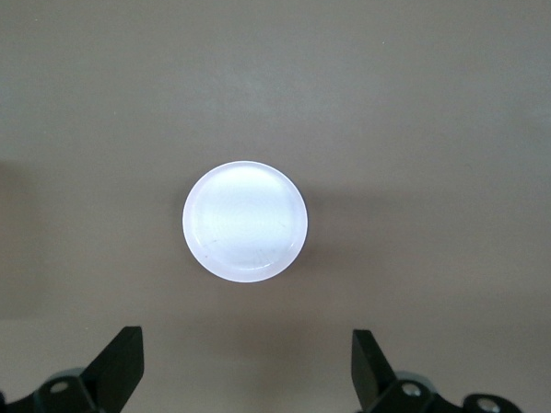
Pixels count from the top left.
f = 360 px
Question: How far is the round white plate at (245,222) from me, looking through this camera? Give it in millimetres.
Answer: I'd say 539 millimetres.

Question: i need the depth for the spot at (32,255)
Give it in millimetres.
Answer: Approximately 557 millimetres.

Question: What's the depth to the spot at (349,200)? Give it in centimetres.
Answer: Roughly 54.4 centimetres.

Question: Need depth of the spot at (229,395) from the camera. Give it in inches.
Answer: I'd say 23.4 inches.

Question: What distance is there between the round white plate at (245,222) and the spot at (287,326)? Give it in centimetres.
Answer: Close to 18.6 centimetres.

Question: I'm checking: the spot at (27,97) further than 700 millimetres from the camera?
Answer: No.

